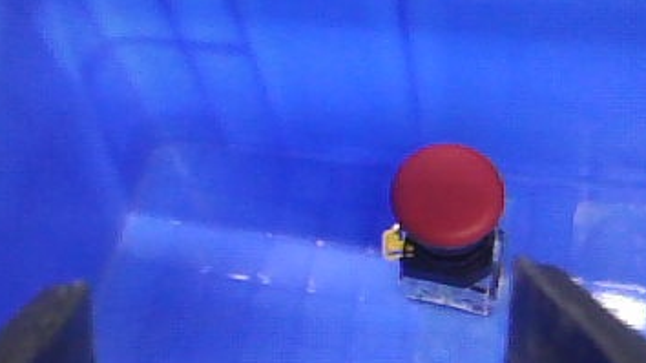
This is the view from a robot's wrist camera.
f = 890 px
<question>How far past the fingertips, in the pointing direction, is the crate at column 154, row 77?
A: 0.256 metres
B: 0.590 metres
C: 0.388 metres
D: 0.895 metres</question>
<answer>A</answer>
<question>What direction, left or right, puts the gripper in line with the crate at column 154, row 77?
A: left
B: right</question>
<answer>A</answer>
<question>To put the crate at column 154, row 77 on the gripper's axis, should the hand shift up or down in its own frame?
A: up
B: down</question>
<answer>B</answer>
